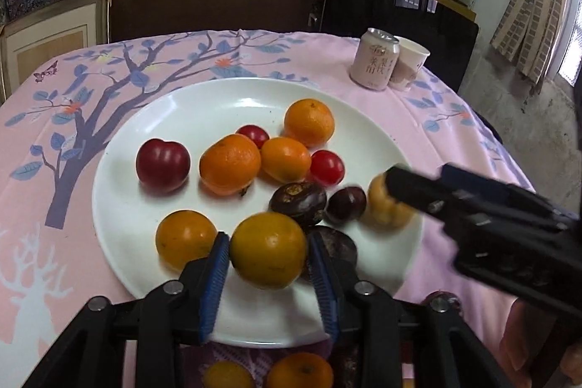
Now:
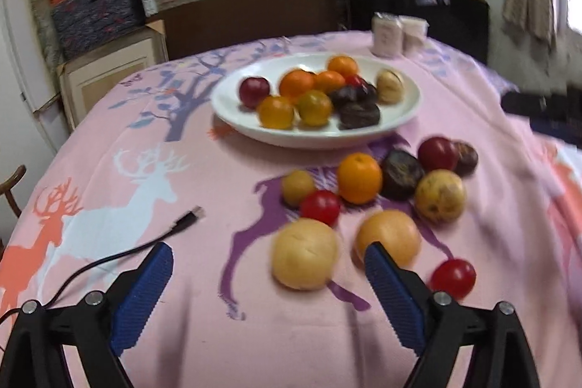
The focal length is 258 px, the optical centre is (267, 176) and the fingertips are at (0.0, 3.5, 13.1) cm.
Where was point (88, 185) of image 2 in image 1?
out of view
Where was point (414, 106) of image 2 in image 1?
[412, 257]
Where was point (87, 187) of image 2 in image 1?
out of view
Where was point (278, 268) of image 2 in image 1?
out of view
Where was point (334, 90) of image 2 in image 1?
[292, 191]
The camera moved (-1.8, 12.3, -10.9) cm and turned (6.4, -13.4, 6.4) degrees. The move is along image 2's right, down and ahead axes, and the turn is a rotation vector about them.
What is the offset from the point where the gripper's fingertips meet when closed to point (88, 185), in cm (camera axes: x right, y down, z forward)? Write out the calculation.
In image 1: out of view, so can't triangulate
Estimated depth ≈ 24.1 cm
Right of the camera ≈ -20.3 cm
Down from the camera ≈ 1.0 cm
From the fingertips = (right, down, depth) - fingertips = (-20.3, 1.0, 24.1) - (0.0, 3.5, 13.1) = (-20.3, -2.5, 11.0) cm
Between the fingers? no
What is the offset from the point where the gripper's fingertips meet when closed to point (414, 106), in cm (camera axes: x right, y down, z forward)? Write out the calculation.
In image 1: (412, 257)
Lens distortion: too large to triangulate
Estimated depth ≈ 22.5 cm
Right of the camera ≈ 15.0 cm
Down from the camera ≈ -7.2 cm
From the fingertips = (right, down, depth) - fingertips = (15.0, -7.2, 22.5) - (0.0, 3.5, 13.1) = (15.0, -10.7, 9.4) cm
Between the fingers? no
